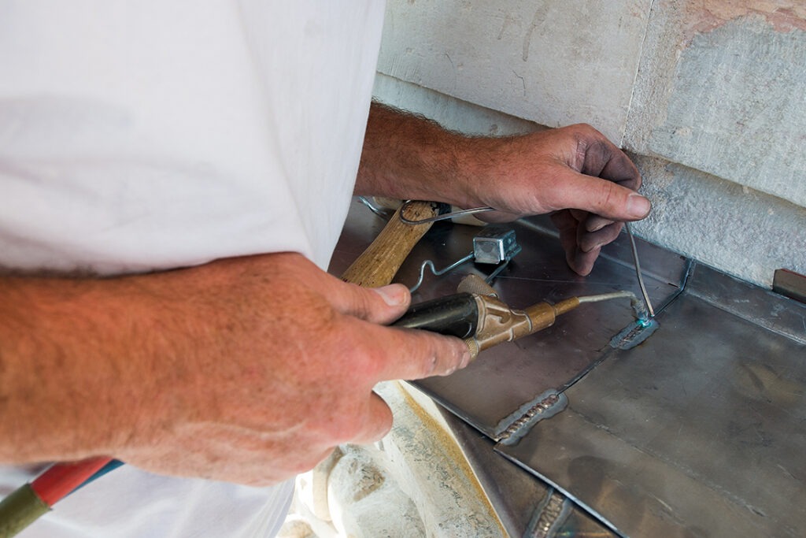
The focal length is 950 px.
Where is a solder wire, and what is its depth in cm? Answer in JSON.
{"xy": [639, 270], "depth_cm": 83.7}
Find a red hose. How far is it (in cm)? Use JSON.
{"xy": [65, 478], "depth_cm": 53.7}
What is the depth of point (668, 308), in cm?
82.5
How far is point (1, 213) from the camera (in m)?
0.513
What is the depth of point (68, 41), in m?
0.504
